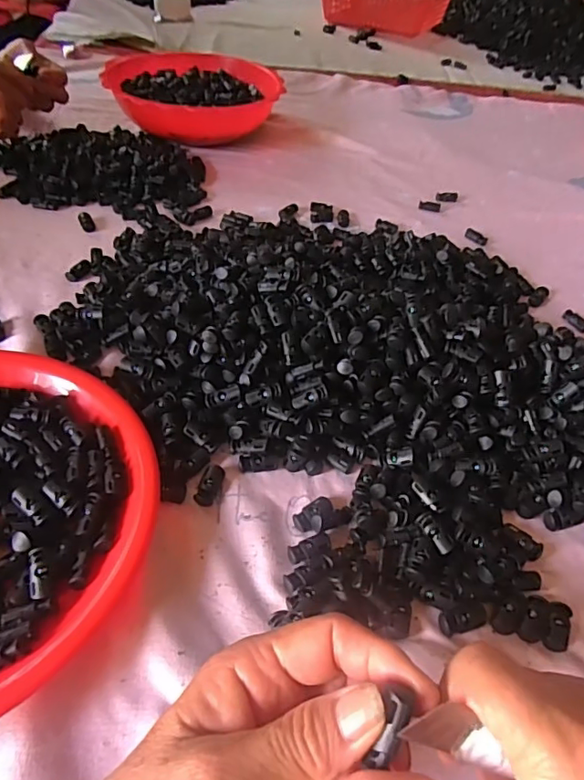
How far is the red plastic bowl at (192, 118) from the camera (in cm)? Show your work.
Opposite edges: (100, 80), (285, 90)
Real size ≈ 26.7 cm
Size in pixels = √((285 − 100)² + (90 − 80)²) = 185 px
Focal length ≈ 530 px
Distance = focal length × real size ÷ size in pixels = 530 × 26.7 ÷ 185 = 76.5 cm
